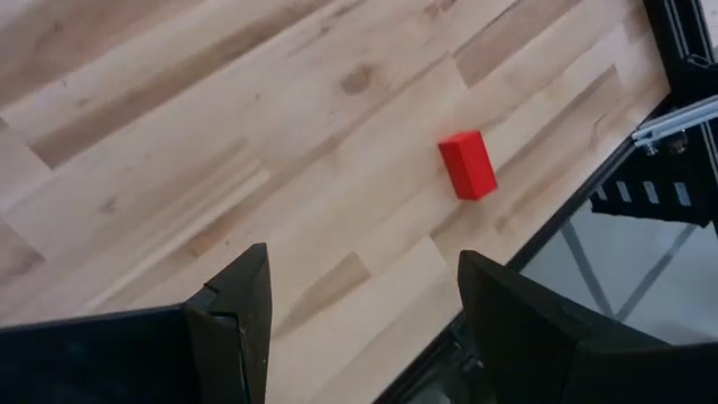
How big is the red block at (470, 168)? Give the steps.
Physical span ≈ 6.2 cm
Edges: (458, 135), (481, 198)
Span in pixels = √((481 - 458)² + (198 - 135)²) = 67 px
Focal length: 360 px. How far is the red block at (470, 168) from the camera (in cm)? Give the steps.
Depth = focal length · physical span / span in pixels = 360 · 6.2 / 67 = 33.3 cm
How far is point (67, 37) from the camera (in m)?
0.230
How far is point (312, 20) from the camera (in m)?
0.291
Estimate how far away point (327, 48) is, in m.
0.298
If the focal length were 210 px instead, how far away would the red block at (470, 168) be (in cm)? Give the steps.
Depth = focal length · physical span / span in pixels = 210 · 6.2 / 67 = 19.4 cm
